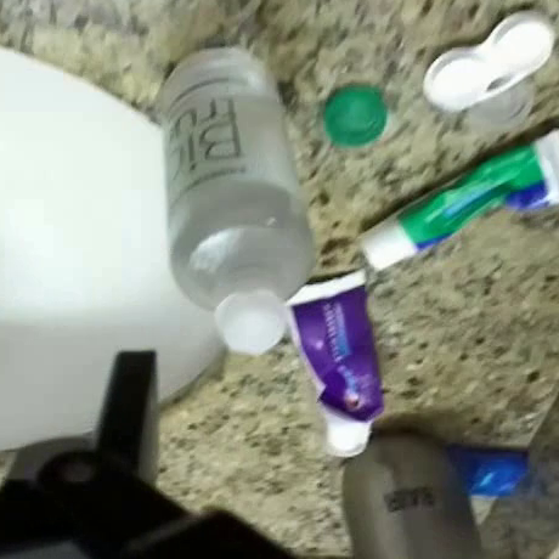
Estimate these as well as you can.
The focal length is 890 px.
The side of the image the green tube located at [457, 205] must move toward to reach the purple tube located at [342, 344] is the left.
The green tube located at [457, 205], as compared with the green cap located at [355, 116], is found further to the right in the image.
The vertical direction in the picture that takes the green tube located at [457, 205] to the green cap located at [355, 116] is up.
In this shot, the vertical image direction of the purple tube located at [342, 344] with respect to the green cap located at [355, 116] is down.
